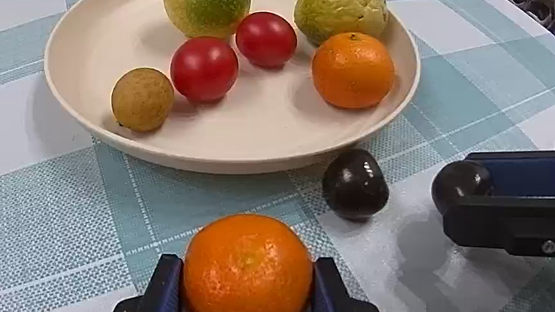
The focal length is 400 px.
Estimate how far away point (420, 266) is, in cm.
14.0
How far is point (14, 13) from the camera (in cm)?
26.0
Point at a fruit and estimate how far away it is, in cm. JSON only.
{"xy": [248, 273], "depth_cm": 10.3}
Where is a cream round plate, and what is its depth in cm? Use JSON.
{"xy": [273, 121], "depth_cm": 18.3}
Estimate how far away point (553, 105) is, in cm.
21.8
